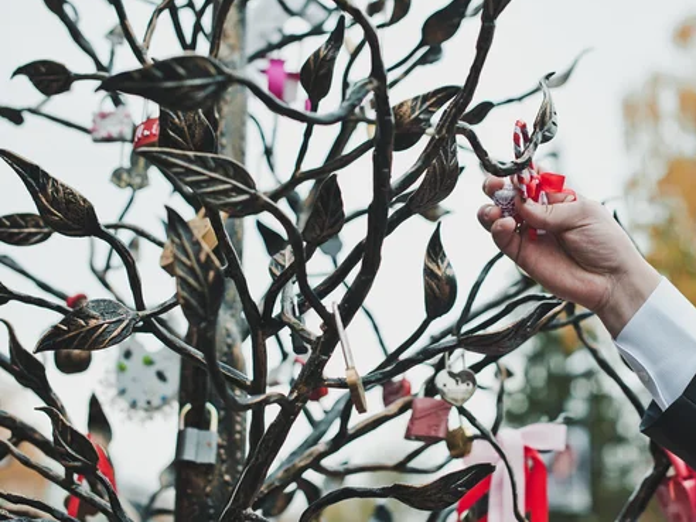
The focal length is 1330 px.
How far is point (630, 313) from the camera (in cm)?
114.5
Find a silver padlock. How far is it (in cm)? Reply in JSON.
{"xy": [198, 439], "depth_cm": 113.8}
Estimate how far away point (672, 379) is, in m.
1.128
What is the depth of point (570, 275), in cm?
110.9
